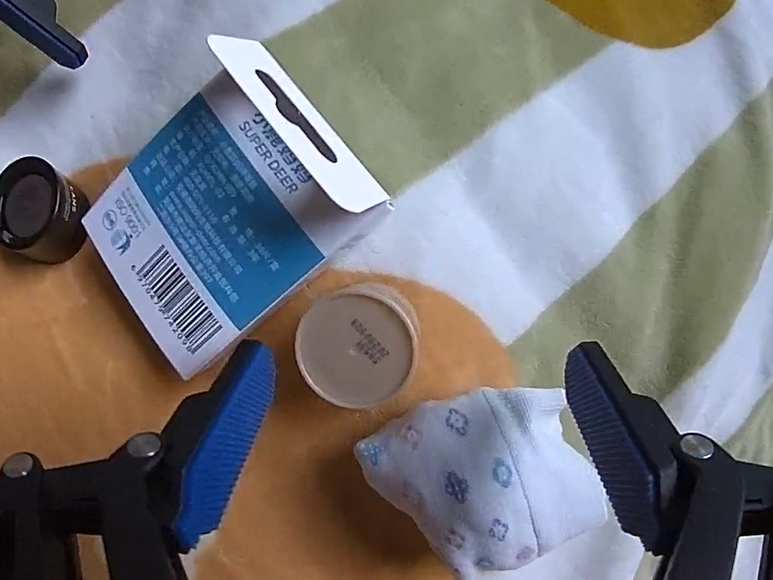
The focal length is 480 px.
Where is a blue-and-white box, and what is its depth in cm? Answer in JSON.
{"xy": [239, 233], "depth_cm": 12.9}
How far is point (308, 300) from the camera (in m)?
0.15
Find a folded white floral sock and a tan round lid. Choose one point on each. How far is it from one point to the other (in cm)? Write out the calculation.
Folded white floral sock: at (486, 484), depth ≈ 11.6 cm
Tan round lid: at (356, 346), depth ≈ 12.7 cm
Gap in the image plane ≈ 5.2 cm
Depth gap = 12.7 - 11.6 = 1.1 cm
Distance = √(gap in the image plane² + depth gap²) = √(5.2² + 1.1²) = 5.3 cm
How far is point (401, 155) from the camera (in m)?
0.16
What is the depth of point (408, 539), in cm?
15.0
